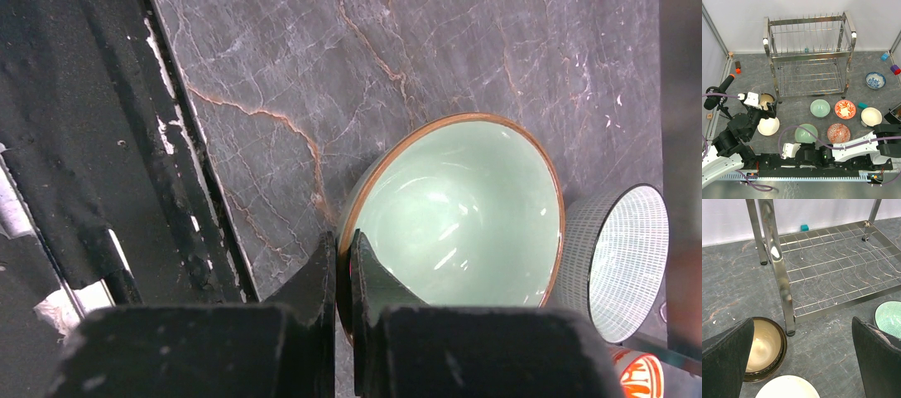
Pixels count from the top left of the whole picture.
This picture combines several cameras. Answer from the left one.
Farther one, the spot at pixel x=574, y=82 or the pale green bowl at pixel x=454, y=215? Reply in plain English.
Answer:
Of the two, the spot at pixel x=574, y=82 and the pale green bowl at pixel x=454, y=215, the farther is the spot at pixel x=574, y=82.
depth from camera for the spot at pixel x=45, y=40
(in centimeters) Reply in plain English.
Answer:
Seen from the camera, the spot at pixel x=45, y=40 lies at a depth of 12.1 cm.
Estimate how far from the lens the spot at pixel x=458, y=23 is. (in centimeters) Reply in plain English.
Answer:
From the viewpoint of this photo, the spot at pixel x=458, y=23 is 21.5 cm away.
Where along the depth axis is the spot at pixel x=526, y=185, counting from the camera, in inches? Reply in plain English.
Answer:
The camera sees the spot at pixel x=526, y=185 at a depth of 6.8 in.
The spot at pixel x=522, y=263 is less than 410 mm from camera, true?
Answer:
Yep
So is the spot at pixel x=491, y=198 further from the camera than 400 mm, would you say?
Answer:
Nope
